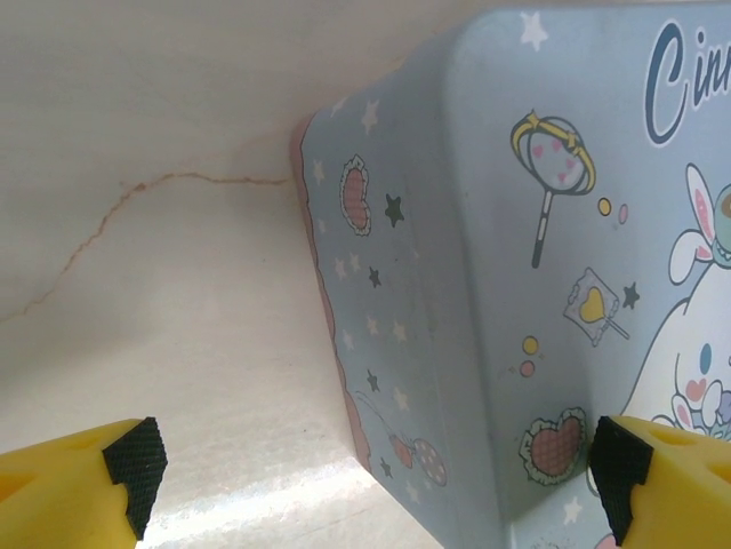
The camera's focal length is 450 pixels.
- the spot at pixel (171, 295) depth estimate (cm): 11.9
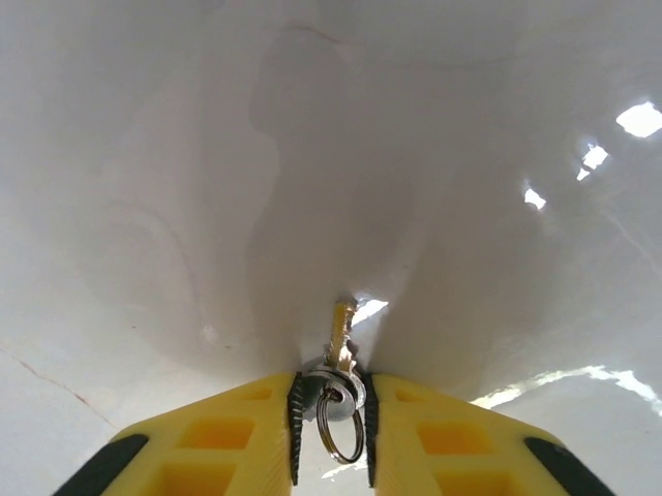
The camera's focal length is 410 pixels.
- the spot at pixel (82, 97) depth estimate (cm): 6.9
